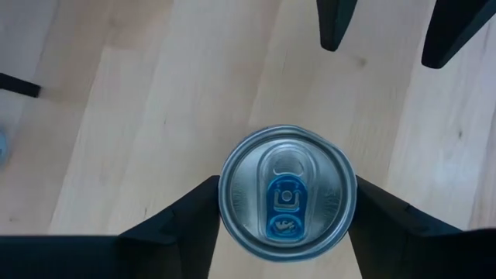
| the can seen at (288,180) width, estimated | 4.8 centimetres |
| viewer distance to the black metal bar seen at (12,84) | 18.6 centimetres |
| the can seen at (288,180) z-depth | 8.8 centimetres |
